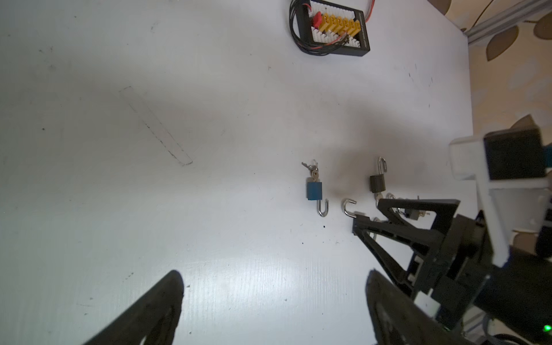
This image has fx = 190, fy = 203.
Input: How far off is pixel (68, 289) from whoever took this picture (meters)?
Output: Its depth is about 0.161 meters.
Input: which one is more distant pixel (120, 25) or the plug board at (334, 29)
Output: My answer is the plug board at (334, 29).
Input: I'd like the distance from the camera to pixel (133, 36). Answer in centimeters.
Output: 19.4 centimeters or so.
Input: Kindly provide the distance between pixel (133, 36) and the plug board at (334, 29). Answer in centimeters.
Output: approx 27.2 centimeters
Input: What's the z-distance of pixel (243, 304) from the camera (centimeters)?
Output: Its depth is about 22.6 centimeters.
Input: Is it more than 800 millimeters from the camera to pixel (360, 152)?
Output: Nope.
